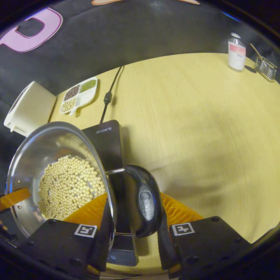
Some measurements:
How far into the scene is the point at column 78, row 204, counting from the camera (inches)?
About 6.6 in.
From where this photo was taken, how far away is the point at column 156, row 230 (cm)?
About 8.2 cm.
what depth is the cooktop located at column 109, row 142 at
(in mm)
Maybe 208 mm.
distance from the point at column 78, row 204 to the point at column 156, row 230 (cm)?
That's roughly 15.2 cm.
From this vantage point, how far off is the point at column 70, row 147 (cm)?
20.1 cm or so.
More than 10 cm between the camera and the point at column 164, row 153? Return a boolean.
True
